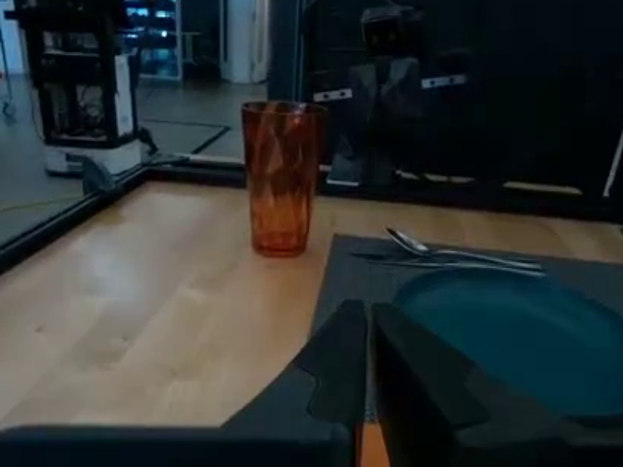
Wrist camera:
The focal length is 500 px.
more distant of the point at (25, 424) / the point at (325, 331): point at (25, 424)
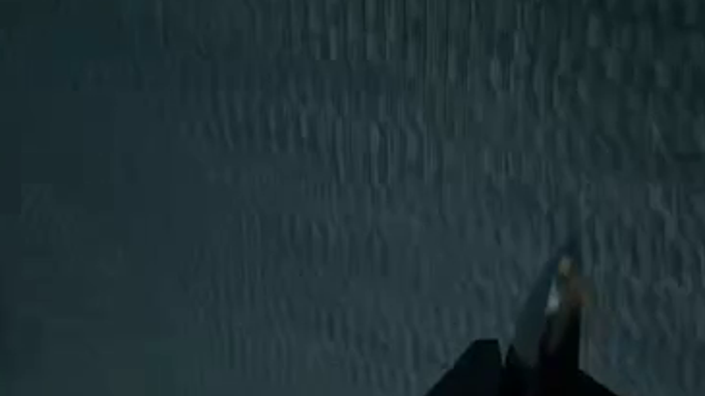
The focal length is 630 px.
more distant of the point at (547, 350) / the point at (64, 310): point at (64, 310)
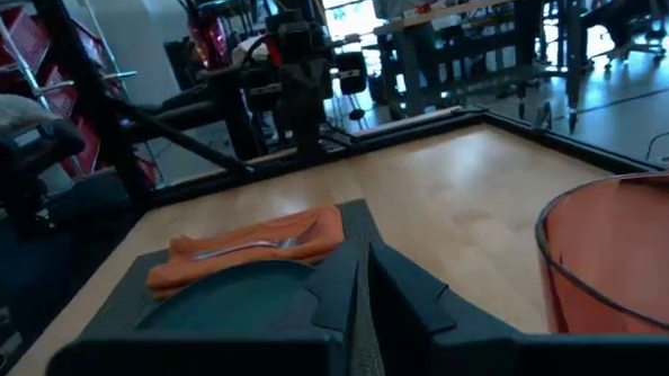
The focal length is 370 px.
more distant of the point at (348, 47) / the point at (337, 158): point at (337, 158)
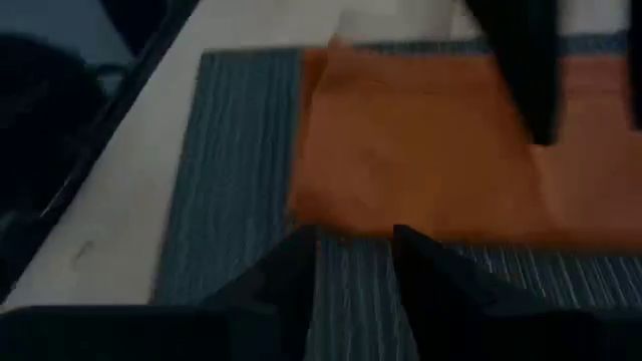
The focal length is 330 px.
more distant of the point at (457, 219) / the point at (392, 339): point at (457, 219)
